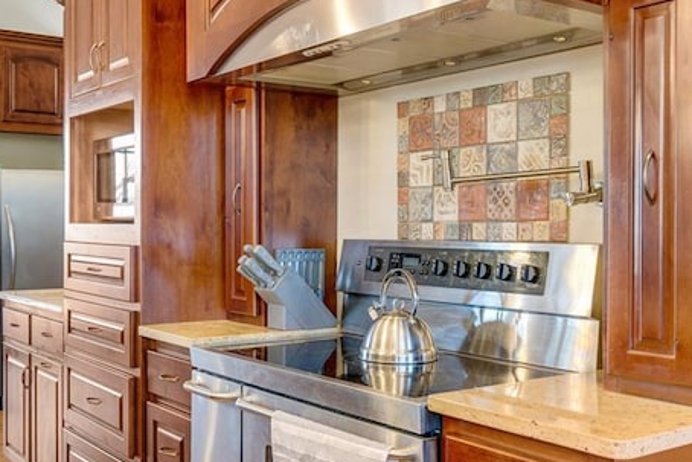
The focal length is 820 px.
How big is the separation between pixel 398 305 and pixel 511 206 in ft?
1.29

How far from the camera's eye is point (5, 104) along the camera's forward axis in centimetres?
503

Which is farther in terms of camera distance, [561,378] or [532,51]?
[532,51]

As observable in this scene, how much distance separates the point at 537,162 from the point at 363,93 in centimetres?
76

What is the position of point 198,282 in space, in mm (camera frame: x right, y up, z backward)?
(-488, -172, -2703)

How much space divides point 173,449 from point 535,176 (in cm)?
130

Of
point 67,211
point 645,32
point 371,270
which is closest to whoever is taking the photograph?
point 645,32

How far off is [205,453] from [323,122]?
3.79 feet

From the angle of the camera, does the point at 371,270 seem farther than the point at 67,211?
No

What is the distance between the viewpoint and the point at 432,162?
7.87 feet

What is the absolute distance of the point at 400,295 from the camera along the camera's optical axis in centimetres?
235

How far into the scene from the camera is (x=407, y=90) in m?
2.50

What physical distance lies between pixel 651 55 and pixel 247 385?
1.18m

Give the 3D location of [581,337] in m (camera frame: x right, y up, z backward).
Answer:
(0.53, -0.24, -1.87)

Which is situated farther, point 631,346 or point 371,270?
point 371,270

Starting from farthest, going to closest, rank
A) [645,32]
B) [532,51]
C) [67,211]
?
[67,211] > [532,51] > [645,32]

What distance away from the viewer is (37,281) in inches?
198

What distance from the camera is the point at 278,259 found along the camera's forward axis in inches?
102

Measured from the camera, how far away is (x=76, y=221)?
3.17m

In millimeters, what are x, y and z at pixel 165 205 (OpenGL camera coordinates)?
(-582, 83, -2618)

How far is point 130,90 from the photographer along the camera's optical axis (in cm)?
264

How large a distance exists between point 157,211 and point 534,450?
1598 millimetres

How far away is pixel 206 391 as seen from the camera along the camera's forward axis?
217 cm
